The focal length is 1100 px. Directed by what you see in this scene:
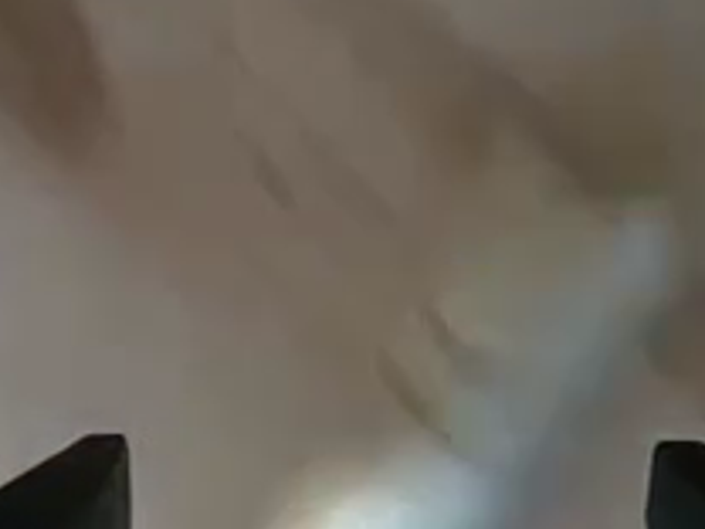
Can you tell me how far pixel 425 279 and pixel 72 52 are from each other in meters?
0.046

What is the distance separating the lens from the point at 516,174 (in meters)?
0.113

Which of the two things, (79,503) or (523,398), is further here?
(523,398)

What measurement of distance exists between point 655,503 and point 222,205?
2.17 inches

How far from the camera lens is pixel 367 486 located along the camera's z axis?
0.126 meters

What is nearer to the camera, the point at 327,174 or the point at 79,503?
the point at 79,503

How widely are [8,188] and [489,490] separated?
65mm

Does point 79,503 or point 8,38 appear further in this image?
point 8,38

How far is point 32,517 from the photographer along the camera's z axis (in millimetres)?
85

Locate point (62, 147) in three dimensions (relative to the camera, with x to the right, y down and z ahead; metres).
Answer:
(-0.033, -0.013, 0.123)

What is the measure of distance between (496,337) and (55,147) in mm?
53

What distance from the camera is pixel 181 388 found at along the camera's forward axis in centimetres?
12.8

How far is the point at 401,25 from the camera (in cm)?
11.2

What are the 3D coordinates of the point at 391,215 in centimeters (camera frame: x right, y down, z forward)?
(0.4, -0.5, 11.7)

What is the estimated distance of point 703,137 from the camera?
0.357 feet

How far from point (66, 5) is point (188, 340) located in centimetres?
3.9

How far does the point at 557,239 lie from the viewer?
114 mm

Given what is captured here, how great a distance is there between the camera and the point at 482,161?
114 mm

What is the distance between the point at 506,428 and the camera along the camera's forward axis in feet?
0.397

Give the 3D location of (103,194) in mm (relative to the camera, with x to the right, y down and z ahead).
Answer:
(-28, -8, 123)

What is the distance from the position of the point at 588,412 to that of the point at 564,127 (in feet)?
0.101
